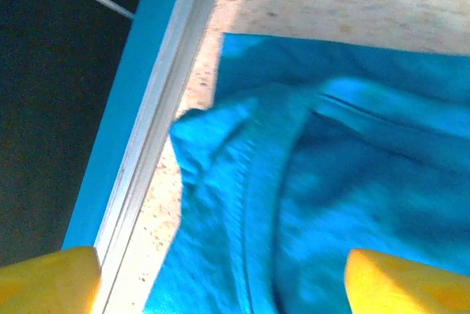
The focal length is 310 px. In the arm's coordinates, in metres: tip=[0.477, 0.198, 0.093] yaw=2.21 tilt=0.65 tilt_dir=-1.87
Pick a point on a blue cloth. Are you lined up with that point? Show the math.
Blue cloth: at (329, 150)
Spot straight below the gripper: (264, 235)
Offset right in the image ≈ 0.026 m
Offset up in the image ≈ 0.037 m
Image right, in the arm's axes = (cos(yaw), sin(yaw)) = (cos(2.21), sin(2.21)) = (-0.597, 0.803)
Image up, in the arm's axes = (-sin(yaw), cos(yaw)) = (-0.803, -0.597)
Move = offset right · image right + offset up · image up = 0.026 · (-0.597, 0.803) + 0.037 · (-0.803, -0.597) = (-0.045, -0.001) m
New position = tip + move = (0.477, 0.198) + (-0.045, -0.001) = (0.432, 0.197) m
Length of the move = √((-0.045)² + (-0.001)²) = 0.045 m
Lined up (within 0.02 m)? 0.045 ≥ 0.02, so no
